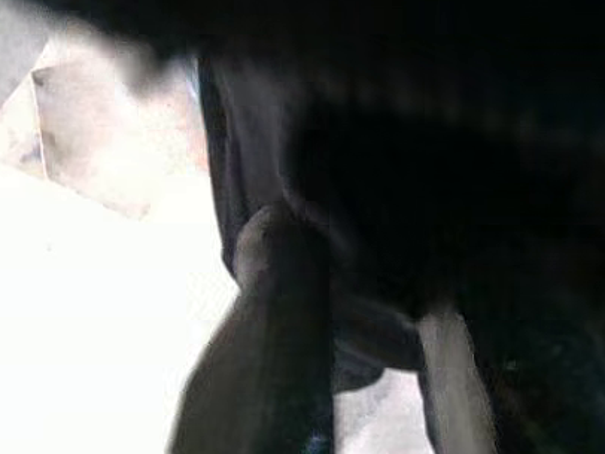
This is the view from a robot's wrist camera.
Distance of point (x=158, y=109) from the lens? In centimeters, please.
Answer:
about 87.5 cm
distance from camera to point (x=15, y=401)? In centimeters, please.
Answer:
about 76.5 cm
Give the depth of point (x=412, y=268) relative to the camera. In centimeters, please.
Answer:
about 7.9 cm
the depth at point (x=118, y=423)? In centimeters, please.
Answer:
about 73.3 cm
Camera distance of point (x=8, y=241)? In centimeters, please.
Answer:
about 82.8 cm
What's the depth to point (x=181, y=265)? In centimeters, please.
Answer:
about 78.9 cm
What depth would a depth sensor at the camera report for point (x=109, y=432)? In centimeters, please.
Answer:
about 73.3 cm
